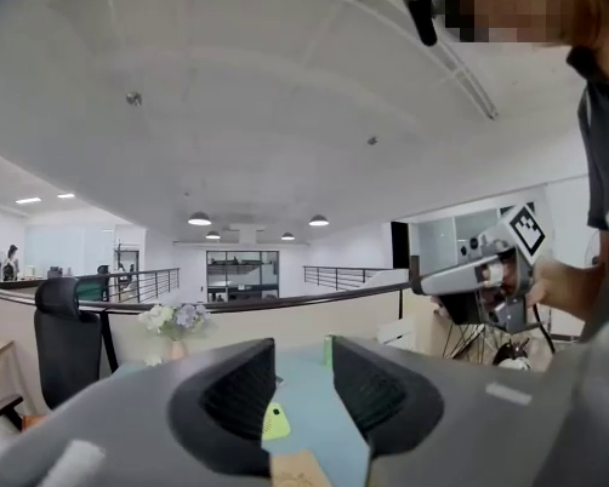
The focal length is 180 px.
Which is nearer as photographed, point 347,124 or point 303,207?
point 347,124

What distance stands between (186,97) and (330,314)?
3.229m

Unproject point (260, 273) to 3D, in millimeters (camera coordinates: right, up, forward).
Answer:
(-1868, -1254, 7487)

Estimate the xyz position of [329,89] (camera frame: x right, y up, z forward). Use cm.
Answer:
(36.1, 219.5, 213.6)

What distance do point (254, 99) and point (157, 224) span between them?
4.176 meters

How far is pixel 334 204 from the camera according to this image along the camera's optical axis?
5731mm

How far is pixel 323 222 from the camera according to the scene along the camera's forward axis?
4773 mm

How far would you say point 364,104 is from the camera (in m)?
2.390

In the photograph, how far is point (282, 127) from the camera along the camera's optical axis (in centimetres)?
283.3

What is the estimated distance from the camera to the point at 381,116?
2604 millimetres

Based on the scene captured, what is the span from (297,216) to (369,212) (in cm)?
305.8

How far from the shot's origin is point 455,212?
394.3 centimetres

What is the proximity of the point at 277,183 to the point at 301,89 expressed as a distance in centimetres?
263.3

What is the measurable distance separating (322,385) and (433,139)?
4.302m

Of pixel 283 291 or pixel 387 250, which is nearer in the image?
pixel 387 250

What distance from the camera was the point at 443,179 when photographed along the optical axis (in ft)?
9.058

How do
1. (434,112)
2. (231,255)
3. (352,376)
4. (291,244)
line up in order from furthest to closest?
(291,244)
(231,255)
(434,112)
(352,376)

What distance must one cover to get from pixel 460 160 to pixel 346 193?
3.062 m

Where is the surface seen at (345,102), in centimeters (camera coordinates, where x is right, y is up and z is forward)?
(62.6, 215.9, 236.2)

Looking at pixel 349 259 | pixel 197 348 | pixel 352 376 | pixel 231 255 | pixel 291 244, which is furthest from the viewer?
pixel 291 244

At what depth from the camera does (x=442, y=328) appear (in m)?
1.443

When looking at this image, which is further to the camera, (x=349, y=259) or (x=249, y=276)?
(x=249, y=276)

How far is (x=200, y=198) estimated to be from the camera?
4.794 m
